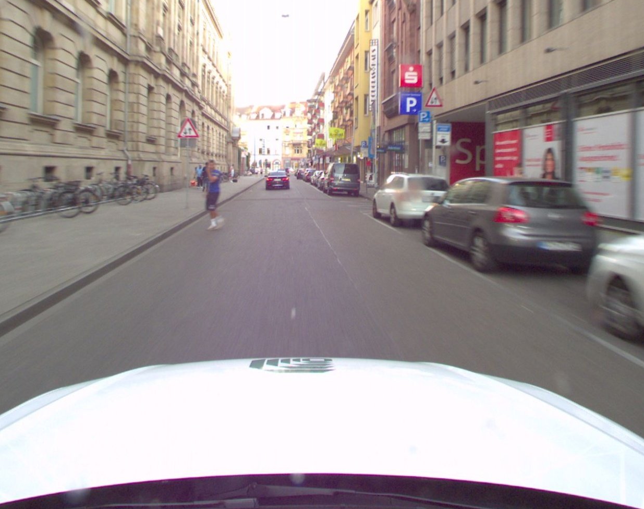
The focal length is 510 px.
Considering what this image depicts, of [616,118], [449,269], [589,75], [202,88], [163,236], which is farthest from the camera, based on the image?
[202,88]

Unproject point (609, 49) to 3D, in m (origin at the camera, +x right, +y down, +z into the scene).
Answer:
(6.74, -4.80, 11.82)

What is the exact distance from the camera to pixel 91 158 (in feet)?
60.8

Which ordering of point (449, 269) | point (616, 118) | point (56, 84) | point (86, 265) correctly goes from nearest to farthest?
point (86, 265)
point (449, 269)
point (616, 118)
point (56, 84)

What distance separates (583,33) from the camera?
12.7 meters

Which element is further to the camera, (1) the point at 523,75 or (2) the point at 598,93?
(1) the point at 523,75

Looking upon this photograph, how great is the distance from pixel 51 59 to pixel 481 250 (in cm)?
1498

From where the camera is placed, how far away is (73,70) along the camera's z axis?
1681 centimetres

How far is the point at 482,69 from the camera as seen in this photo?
18.9m

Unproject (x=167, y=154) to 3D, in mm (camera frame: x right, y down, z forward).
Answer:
(-9065, -5719, 28180)

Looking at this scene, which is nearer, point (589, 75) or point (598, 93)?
point (589, 75)

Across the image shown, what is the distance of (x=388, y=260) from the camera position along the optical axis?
8.65m

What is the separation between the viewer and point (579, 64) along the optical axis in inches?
513

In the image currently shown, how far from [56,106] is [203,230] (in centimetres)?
817

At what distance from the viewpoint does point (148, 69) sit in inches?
950

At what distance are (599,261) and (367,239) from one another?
19.4 ft

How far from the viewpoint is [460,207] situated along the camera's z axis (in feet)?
28.9

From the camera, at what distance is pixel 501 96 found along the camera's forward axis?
58.2 feet

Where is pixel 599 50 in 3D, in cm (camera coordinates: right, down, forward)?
(669, -491, 1215)

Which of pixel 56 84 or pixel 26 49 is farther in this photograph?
pixel 56 84

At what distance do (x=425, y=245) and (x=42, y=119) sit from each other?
12319 mm

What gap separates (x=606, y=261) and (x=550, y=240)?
2.31 meters

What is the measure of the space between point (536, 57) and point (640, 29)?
14.4 feet
